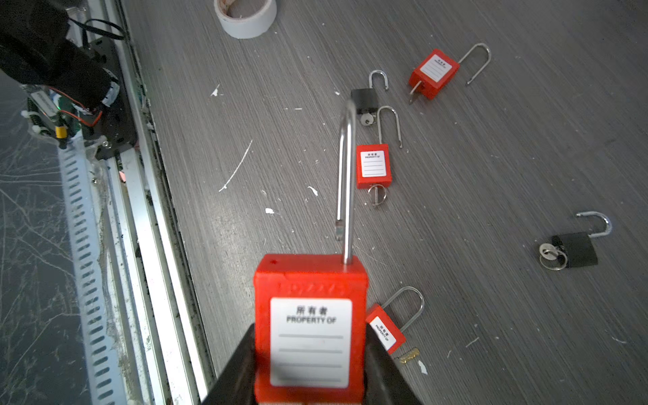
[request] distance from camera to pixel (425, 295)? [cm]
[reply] 24.8 cm
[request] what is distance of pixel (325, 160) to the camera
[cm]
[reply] 29.5 cm
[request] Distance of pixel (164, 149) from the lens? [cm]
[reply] 32.4 cm
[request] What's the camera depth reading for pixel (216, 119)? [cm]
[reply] 32.6 cm
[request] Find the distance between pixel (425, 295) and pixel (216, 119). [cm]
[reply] 34.1 cm
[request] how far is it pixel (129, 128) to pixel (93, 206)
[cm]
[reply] 11.1 cm
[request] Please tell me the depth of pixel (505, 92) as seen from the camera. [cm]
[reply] 29.1 cm
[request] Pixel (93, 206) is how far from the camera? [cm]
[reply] 30.8 cm
